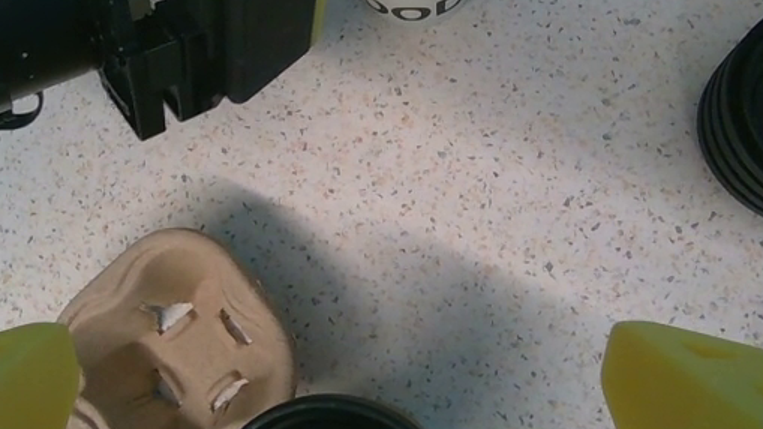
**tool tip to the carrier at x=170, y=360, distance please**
About 227 mm from the carrier at x=170, y=360.

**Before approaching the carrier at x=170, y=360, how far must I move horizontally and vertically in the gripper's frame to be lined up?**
Move the gripper 81 mm to the left and 158 mm down.

